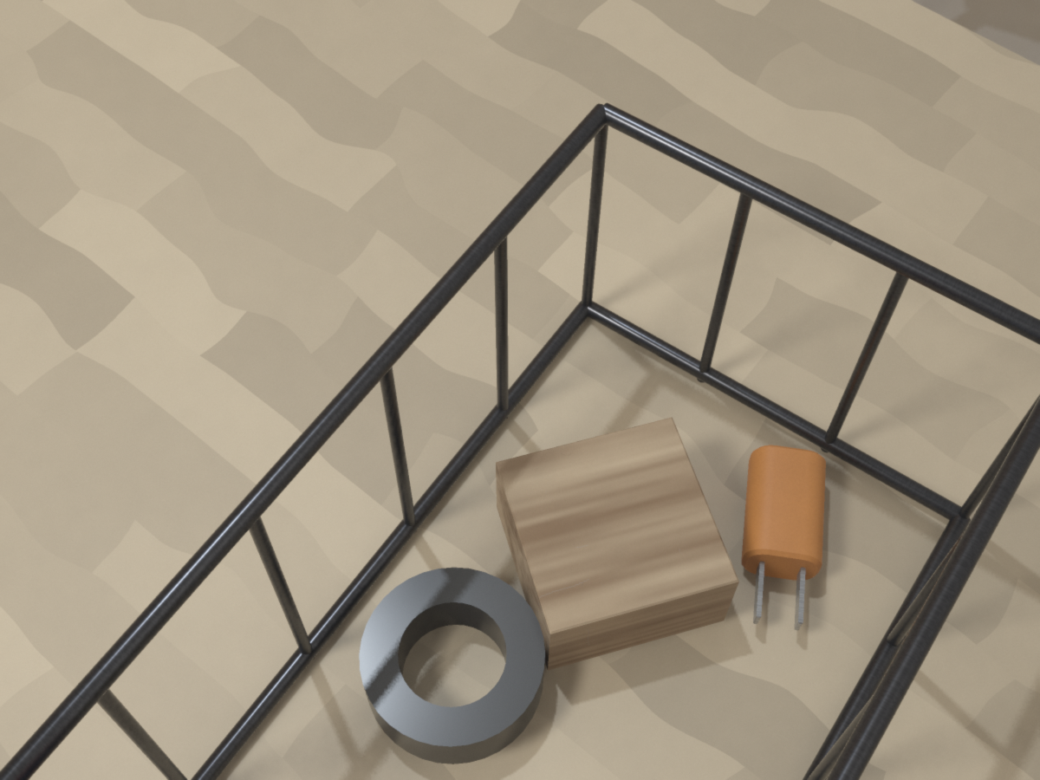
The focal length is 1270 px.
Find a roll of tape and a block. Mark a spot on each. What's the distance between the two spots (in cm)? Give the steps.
Roll of tape: at (430, 613), depth ≈ 38.4 cm
Block: at (614, 542), depth ≈ 37.6 cm
Difference in the image plane ≈ 5.9 cm
Depth difference = 38.4 - 37.6 = 0.8 cm
Total distance = sqrt(difference in the image plane^2 + depth difference^2) = sqrt(5.9^2 + 0.8^2) = 6.0 cm
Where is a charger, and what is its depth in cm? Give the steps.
Pixel: (783, 519)
Edges: (744, 534), (822, 540)
Size in the image = sqrt((822 - 744)^2 + (540 - 534)^2) = 78 px
Real size ≈ 2.4 cm
Distance = focal length * real size / size in the image = 1270 * 2.4 / 78 = 39.1 cm
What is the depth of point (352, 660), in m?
0.391
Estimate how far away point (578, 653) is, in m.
0.384
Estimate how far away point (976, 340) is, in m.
0.454
